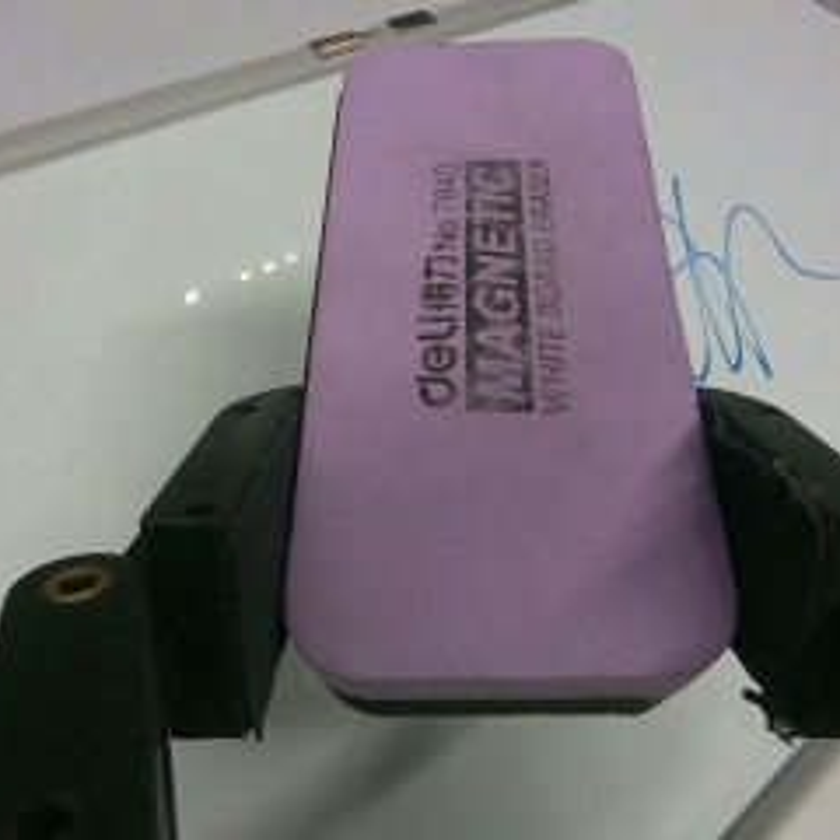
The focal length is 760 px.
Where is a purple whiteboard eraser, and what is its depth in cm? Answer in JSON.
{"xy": [512, 575], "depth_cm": 8.2}
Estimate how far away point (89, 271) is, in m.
0.20
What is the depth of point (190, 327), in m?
0.19
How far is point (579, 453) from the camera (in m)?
0.09
